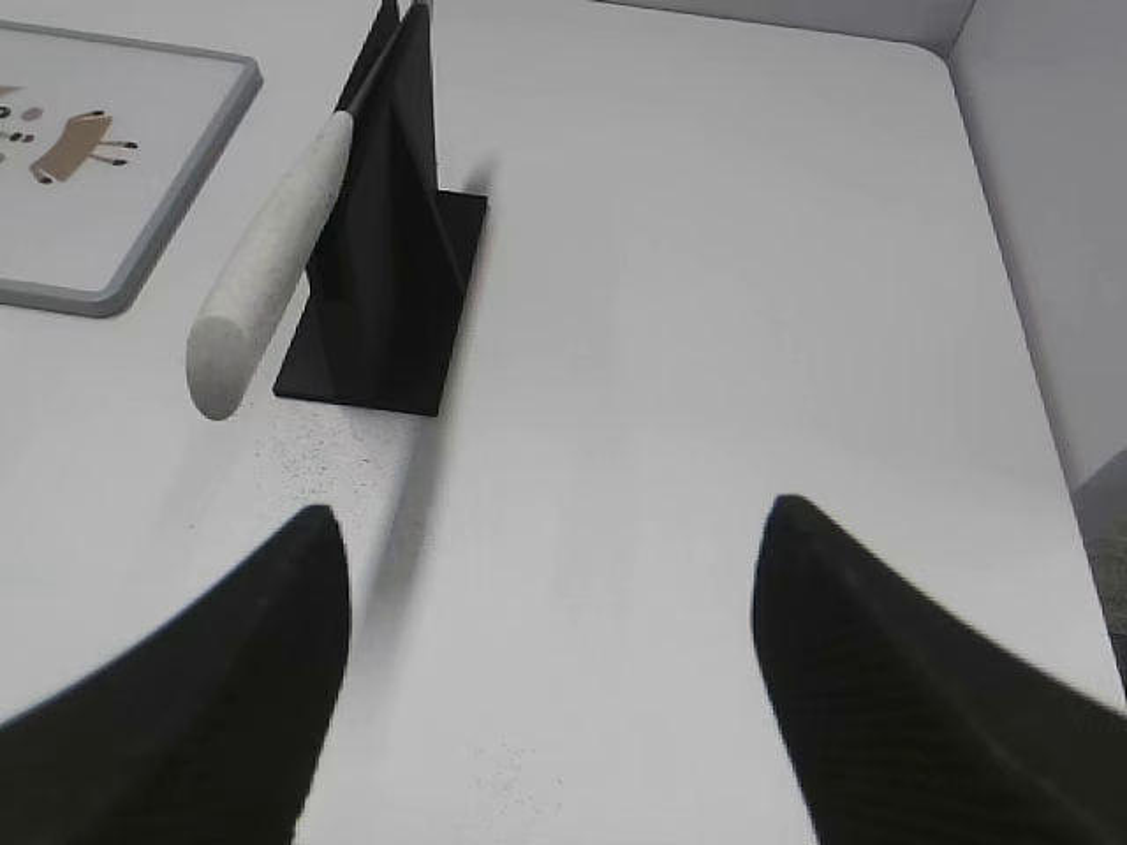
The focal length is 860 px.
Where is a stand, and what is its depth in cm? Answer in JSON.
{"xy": [397, 264], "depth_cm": 41.2}
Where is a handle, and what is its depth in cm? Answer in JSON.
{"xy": [273, 264], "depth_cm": 26.3}
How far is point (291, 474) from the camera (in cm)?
39.0
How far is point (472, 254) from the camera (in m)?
0.48
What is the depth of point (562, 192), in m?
0.52
